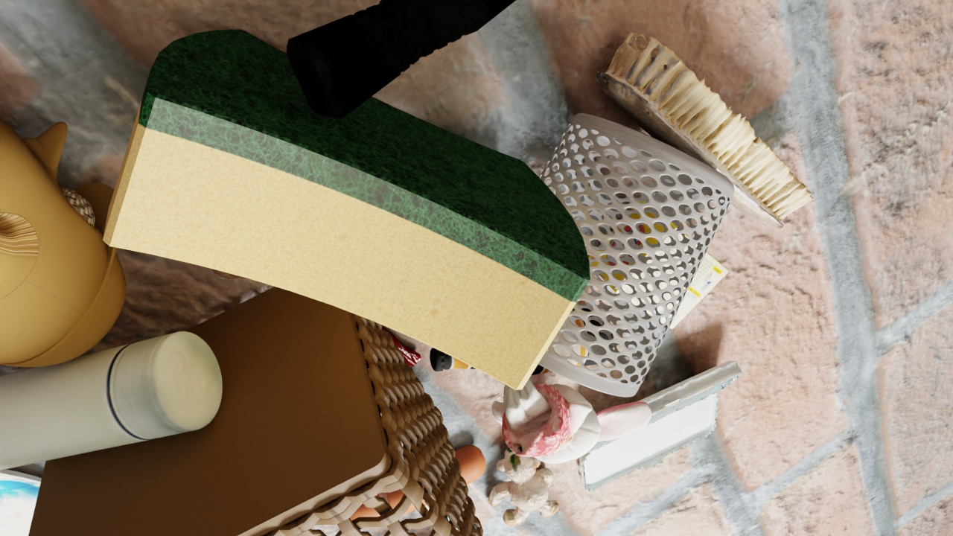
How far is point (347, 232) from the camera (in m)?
0.372
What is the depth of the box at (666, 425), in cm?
85.0
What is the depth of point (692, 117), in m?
0.574
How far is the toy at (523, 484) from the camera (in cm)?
79.5
